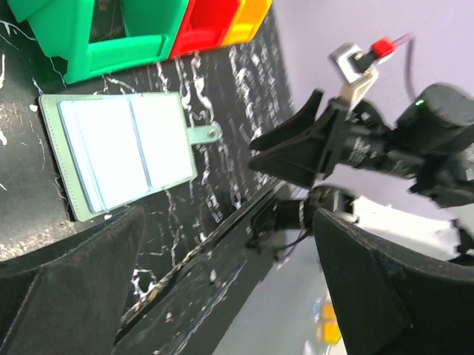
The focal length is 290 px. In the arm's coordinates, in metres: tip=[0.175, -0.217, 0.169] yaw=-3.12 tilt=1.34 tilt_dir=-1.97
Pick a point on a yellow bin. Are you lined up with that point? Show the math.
Yellow bin: pixel (252, 11)
Going straight down, the gripper lands at: (57, 223)
Error right in the image ≈ 0.203 m
Error up in the image ≈ 0.327 m
Image right, in the arm's axes = (cos(yaw), sin(yaw)) = (cos(-3.12), sin(-3.12)) = (-1.000, -0.022)
Image up, in the arm's axes = (-sin(yaw), cos(yaw)) = (0.022, -1.000)
Move = error right × image right + error up × image up = 0.203 × (-1.000, -0.022) + 0.327 × (0.022, -1.000) = (-0.196, -0.331) m
Target = tip + move = (0.175, -0.217) + (-0.196, -0.331) = (-0.021, -0.548) m
Length of the move = √((-0.196)² + (-0.331)²) = 0.385 m
Lined up (within 0.02 m)? 0.385 ≥ 0.02, so no
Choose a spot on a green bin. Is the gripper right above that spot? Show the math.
Green bin: pixel (60, 22)
Going straight down, the gripper lands at: (57, 223)
Error right in the image ≈ -0.044 m
Error up in the image ≈ 0.130 m
Image right, in the arm's axes = (cos(yaw), sin(yaw)) = (cos(-3.12), sin(-3.12)) = (-1.000, -0.022)
Image up, in the arm's axes = (-sin(yaw), cos(yaw)) = (0.022, -1.000)
Move = error right × image right + error up × image up = -0.044 × (-1.000, -0.022) + 0.130 × (0.022, -1.000) = (0.047, -0.129) m
Target = tip + move = (0.175, -0.217) + (0.047, -0.129) = (0.222, -0.346) m
Length of the move = √(0.047² + (-0.129)²) = 0.137 m
Lined up (within 0.02 m)? 0.137 ≥ 0.02, so no
